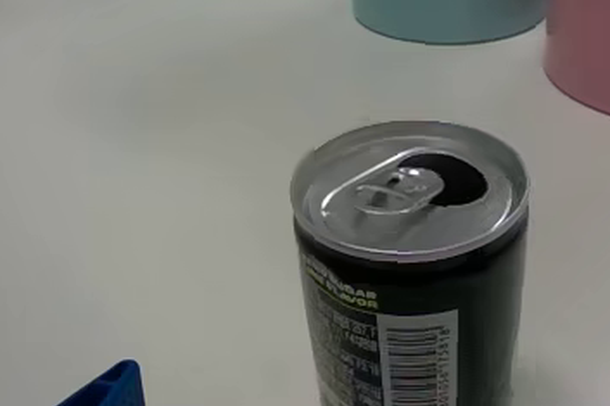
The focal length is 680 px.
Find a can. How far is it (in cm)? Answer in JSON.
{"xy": [413, 270], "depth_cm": 13.0}
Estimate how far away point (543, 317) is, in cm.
25.2
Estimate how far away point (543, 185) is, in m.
0.321
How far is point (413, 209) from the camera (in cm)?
14.3
